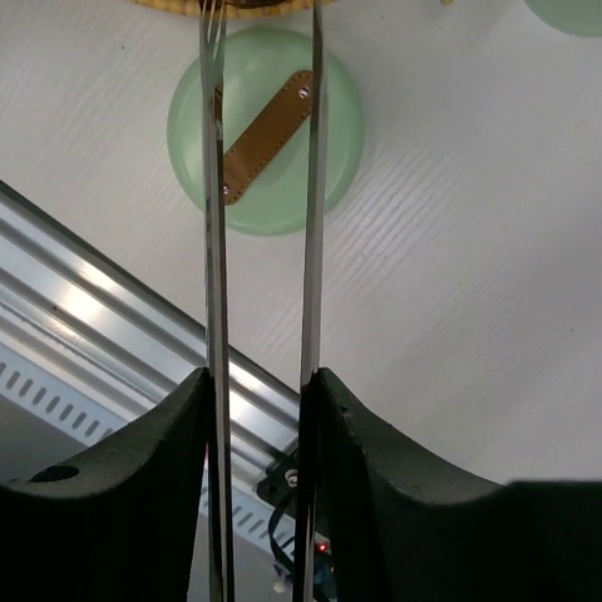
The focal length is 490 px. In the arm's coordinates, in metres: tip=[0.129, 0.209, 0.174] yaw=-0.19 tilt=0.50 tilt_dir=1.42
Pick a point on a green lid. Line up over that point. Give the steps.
Green lid: at (264, 57)
Where the gripper would land: (270, 239)
Gap right in the image ≈ -0.004 m
Gap up in the image ≈ 0.099 m
Image right, in the arm's axes = (cos(yaw), sin(yaw)) = (cos(-0.19), sin(-0.19)) = (0.982, -0.189)
Image up, in the arm's axes = (-sin(yaw), cos(yaw)) = (0.189, 0.982)
Move = gap right · image right + gap up · image up = -0.004 · (0.982, -0.189) + 0.099 · (0.189, 0.982) = (0.015, 0.098) m
Target = tip + move = (0.129, 0.209) + (0.015, 0.098) = (0.144, 0.307) m
Length of the move = √(0.015² + 0.098²) = 0.099 m
Already lined up (within 0.02 m)? 0.099 ≥ 0.02, so no
